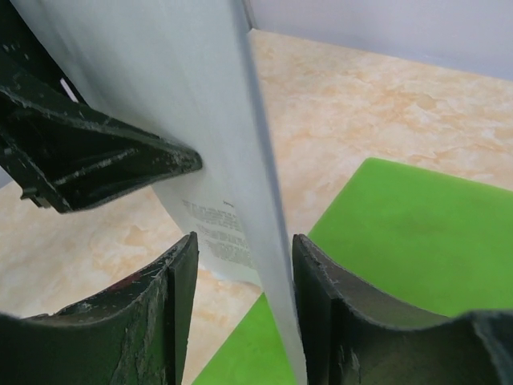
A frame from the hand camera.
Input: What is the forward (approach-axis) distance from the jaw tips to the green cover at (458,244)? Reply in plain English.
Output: The forward distance from the fingertips along the gripper's pointing direction to the green cover is 8.0 cm.
